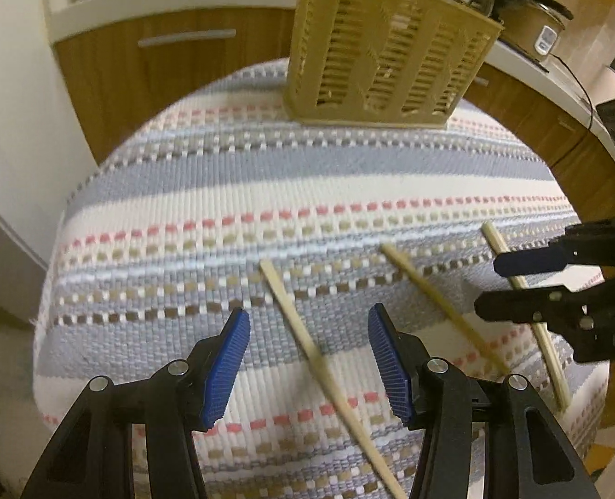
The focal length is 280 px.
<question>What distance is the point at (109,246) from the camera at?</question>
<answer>15.5 centimeters</answer>
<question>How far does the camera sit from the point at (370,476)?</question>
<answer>11.8 centimeters</answer>
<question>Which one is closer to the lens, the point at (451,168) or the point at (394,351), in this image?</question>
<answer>the point at (394,351)</answer>
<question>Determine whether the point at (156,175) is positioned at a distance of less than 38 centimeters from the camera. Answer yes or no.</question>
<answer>yes</answer>
